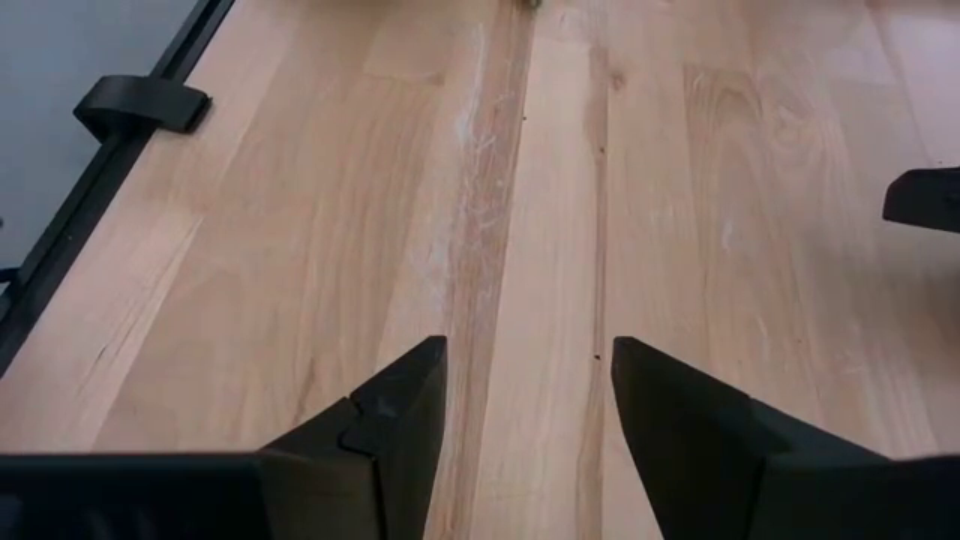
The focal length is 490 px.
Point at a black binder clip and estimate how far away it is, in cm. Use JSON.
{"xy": [128, 102], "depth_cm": 24.1}
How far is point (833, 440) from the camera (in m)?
0.062
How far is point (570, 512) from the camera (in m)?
0.177
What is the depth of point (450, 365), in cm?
19.9
